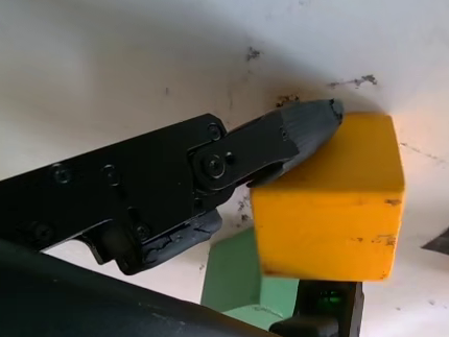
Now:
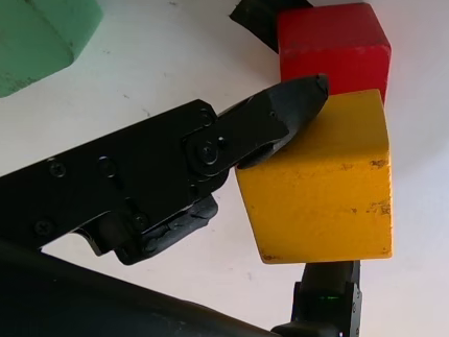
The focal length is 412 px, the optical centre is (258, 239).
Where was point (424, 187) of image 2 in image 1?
out of view
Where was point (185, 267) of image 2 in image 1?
out of view
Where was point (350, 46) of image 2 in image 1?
out of view
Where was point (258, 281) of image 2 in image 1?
out of view
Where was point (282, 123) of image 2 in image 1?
on the gripper
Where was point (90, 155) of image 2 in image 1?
on the gripper
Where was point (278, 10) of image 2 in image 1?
out of view
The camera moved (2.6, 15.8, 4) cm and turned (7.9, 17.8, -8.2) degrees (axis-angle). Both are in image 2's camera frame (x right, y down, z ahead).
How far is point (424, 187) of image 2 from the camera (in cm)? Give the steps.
Same point in image 1: out of view, so can't triangulate
Estimated depth: about 28.3 cm
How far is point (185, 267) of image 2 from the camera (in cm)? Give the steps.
Same point in image 1: out of view, so can't triangulate
Estimated depth: about 35.7 cm
